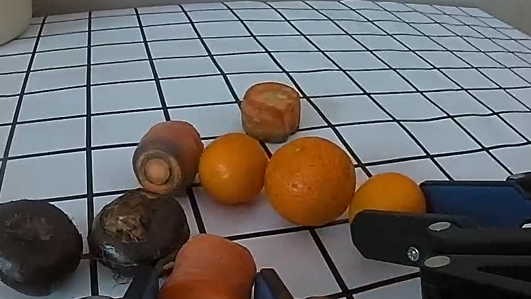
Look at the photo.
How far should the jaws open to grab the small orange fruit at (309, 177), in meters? 0.038m
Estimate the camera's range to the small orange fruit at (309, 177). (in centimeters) 18.9cm
